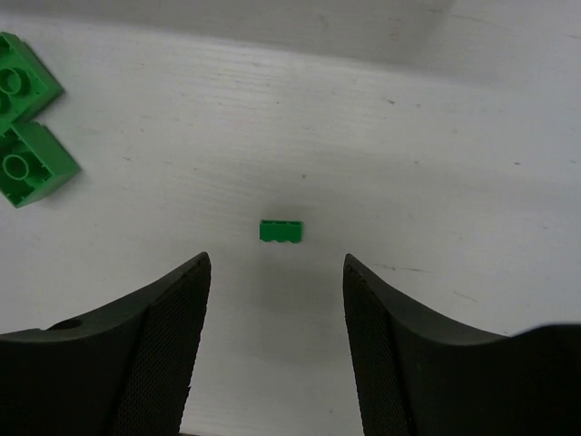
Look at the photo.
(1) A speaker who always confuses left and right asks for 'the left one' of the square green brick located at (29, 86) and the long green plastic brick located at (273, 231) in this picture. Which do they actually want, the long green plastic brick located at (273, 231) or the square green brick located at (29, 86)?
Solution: The long green plastic brick.
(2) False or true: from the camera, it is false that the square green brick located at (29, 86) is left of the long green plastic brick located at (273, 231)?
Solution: False.
